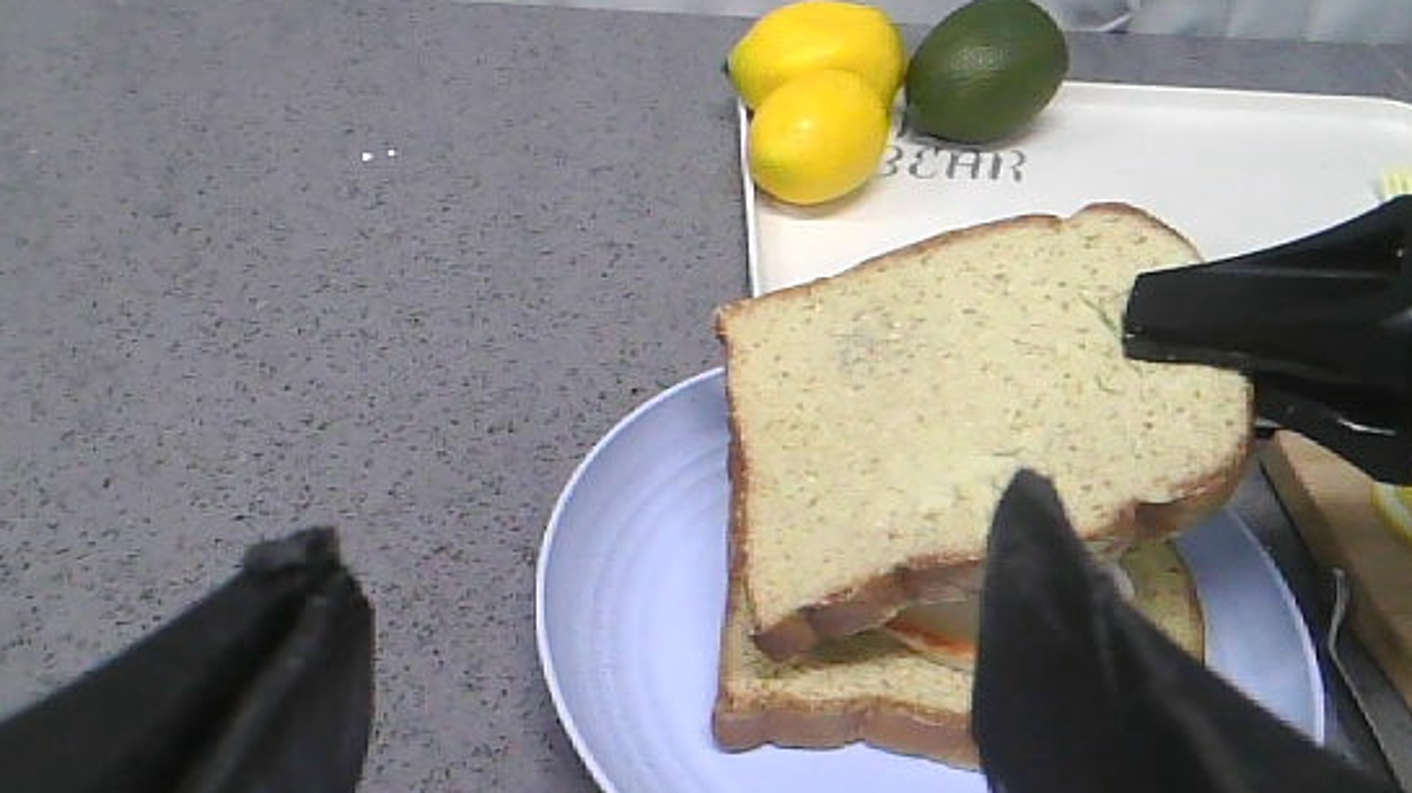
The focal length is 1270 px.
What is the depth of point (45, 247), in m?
0.529
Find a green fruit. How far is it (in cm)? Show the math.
Position in the image: (990, 66)
Endpoints: (922, 134), (1045, 11)
Apparent size = √((1045 − 922)² + (134 − 11)²) = 174 px
Real size ≈ 8.1 cm
Distance from the camera = focal length × real size ÷ apparent size = 1270 × 8.1 ÷ 174 = 59.1 cm
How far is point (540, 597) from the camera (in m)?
0.359
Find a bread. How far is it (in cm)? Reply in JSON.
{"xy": [897, 382], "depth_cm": 35.9}
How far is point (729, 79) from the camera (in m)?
0.694
